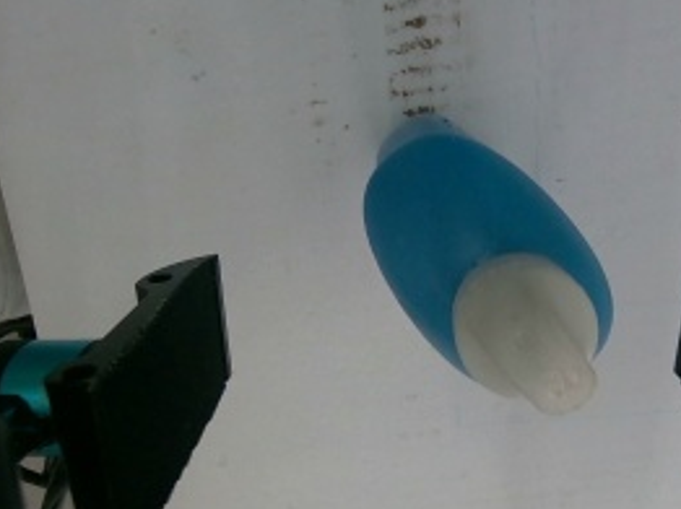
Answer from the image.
<question>Tell me which is wider in reality: the blue bottle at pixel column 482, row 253 or the white cap at pixel column 523, row 310.</question>
<answer>The blue bottle</answer>
<question>With the gripper camera fixed, should the white cap at pixel column 523, row 310 be shifted right or left to centre it horizontally?</question>
<answer>Left</answer>
